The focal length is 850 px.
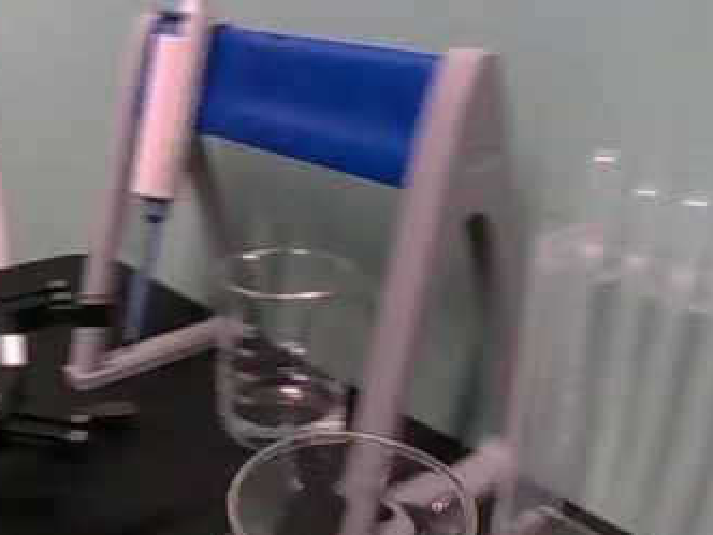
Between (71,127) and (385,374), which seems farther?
(71,127)

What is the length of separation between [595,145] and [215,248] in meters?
0.336

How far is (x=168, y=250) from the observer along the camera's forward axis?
807 mm

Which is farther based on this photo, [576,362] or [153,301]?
[153,301]

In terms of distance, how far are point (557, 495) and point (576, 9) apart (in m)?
0.271

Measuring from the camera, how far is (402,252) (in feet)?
1.383

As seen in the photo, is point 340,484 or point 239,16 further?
point 239,16

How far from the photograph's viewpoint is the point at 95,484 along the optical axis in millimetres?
510

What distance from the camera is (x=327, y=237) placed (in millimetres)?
648

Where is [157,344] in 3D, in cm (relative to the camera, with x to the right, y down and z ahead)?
(-16.2, 6.3, 67.8)

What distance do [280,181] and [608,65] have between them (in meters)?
0.296

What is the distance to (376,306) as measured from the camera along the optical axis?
24.53 inches

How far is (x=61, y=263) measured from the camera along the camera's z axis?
0.862 m

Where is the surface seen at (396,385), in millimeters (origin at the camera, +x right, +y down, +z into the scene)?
(20, 60, 426)

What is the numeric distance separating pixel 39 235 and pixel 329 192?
53.4cm

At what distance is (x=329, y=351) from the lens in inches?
21.70

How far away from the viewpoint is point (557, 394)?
1.503ft

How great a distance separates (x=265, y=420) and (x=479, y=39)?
10.75 inches

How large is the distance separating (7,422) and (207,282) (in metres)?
0.400

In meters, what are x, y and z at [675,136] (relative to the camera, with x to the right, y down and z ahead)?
(0.159, -0.065, 0.433)

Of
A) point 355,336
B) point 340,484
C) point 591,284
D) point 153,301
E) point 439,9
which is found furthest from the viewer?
point 153,301

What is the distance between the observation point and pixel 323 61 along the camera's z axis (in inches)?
18.51

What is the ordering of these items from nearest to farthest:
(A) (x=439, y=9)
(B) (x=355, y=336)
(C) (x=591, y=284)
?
(C) (x=591, y=284) → (A) (x=439, y=9) → (B) (x=355, y=336)
